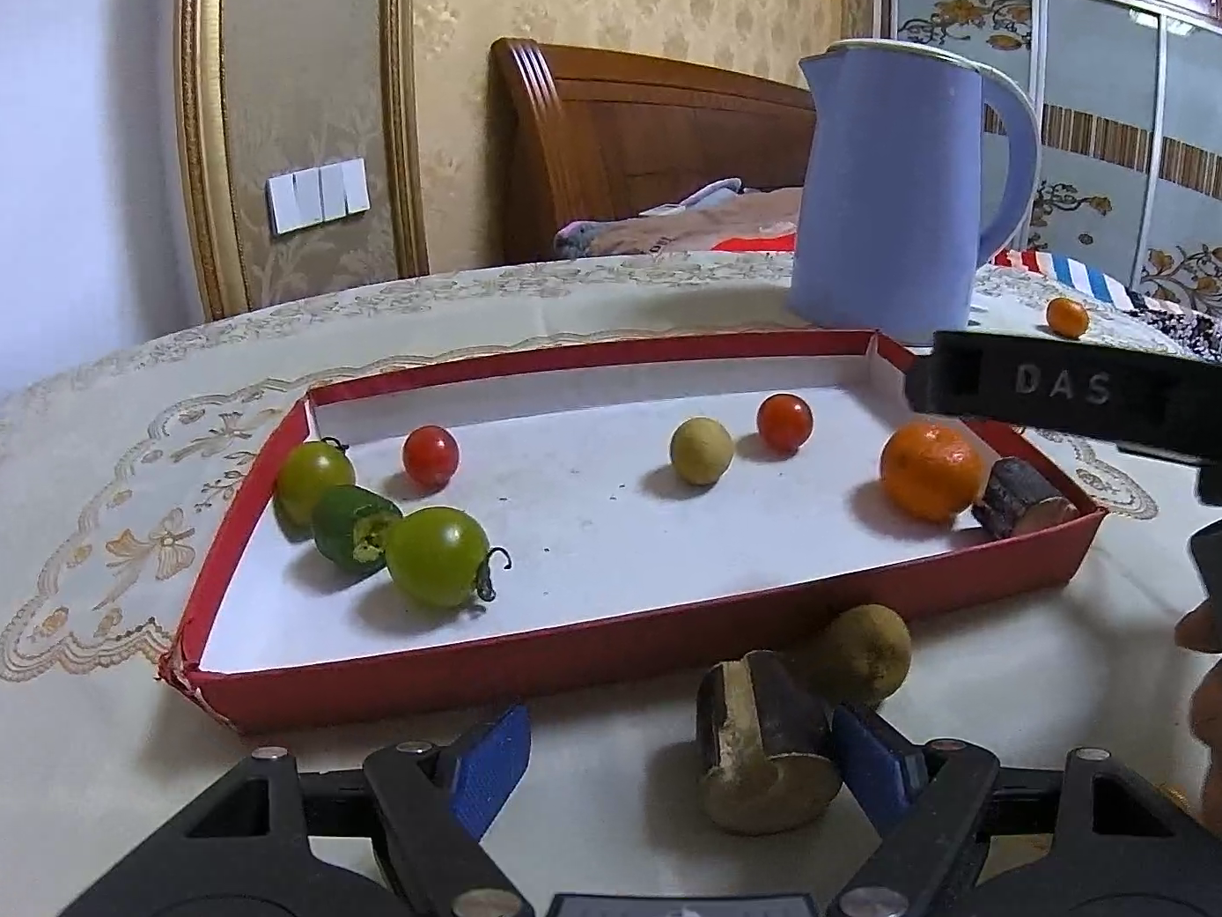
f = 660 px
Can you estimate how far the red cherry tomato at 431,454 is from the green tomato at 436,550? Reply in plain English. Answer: The 3D distance between the green tomato at 436,550 and the red cherry tomato at 431,454 comes to 82 millimetres.
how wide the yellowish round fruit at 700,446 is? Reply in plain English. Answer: Edge to edge, the yellowish round fruit at 700,446 spans 26 millimetres.
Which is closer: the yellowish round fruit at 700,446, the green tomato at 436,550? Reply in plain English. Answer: Between the yellowish round fruit at 700,446 and the green tomato at 436,550, the one closer to the camera is the green tomato.
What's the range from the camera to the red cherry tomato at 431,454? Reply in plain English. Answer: The depth at the red cherry tomato at 431,454 is 264 millimetres.
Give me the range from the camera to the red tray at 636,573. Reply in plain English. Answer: The image puts the red tray at 636,573 at a depth of 232 millimetres.
